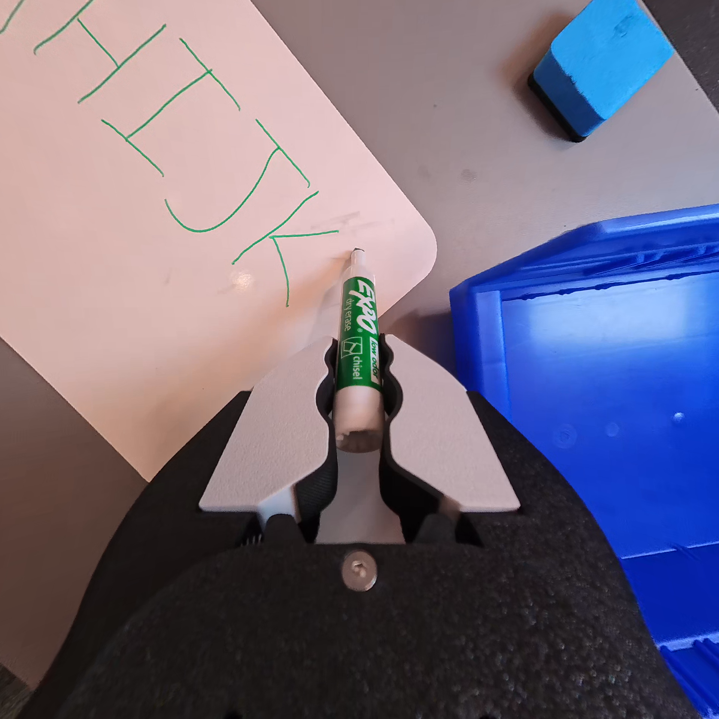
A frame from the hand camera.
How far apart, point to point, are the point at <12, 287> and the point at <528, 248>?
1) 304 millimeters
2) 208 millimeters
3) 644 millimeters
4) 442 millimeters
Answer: 1
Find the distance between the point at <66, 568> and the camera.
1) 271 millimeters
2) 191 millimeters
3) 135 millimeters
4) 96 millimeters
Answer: 2
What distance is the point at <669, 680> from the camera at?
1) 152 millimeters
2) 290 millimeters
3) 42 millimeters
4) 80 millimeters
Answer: 3
